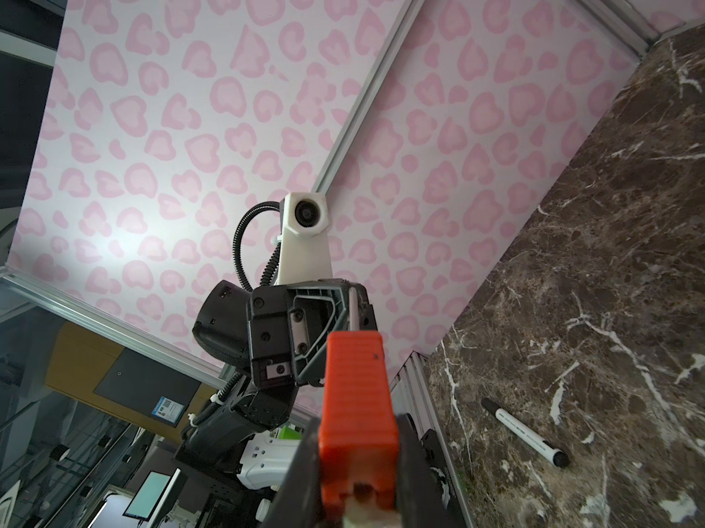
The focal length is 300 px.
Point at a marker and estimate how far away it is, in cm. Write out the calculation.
Pixel: (534, 441)
Opposite edges: (482, 399), (567, 465)
Span in the image = √((567 - 482)² + (465 - 399)²) = 108 px
Real span ≈ 13.5 cm
Depth = focal length × real span / span in the image = 300 × 13.5 / 108 = 37.5 cm
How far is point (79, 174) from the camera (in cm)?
61.9
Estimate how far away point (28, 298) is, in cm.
66.7
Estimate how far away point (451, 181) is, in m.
0.636
